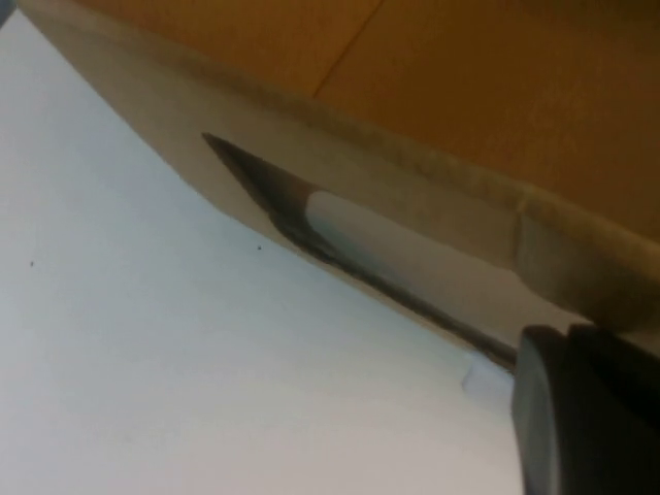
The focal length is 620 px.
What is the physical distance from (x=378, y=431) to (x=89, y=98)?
1.225 ft

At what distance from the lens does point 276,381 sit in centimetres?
38.6

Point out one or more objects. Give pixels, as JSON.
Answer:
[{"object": "window", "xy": [352, 228]}]

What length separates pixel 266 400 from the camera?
38.2 cm

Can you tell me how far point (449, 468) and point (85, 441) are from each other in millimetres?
225

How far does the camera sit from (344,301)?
40.0cm

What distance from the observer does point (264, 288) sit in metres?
0.42

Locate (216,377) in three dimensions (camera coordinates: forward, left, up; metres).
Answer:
(0.395, 0.067, -0.078)

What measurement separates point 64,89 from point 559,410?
0.56 meters

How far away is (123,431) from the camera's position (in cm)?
39.3

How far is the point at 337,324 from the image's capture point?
394 mm

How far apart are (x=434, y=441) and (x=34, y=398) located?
0.860ft

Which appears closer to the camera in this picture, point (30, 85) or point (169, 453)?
point (169, 453)

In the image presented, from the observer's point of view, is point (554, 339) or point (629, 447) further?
point (554, 339)

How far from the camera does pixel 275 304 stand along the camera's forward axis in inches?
16.11

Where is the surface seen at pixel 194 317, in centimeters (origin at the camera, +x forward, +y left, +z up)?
(41.8, 8.5, -4.2)

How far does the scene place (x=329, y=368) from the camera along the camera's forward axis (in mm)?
382

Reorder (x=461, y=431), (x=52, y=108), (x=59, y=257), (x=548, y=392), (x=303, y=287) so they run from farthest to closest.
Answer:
(x=52, y=108) > (x=59, y=257) > (x=303, y=287) > (x=461, y=431) > (x=548, y=392)
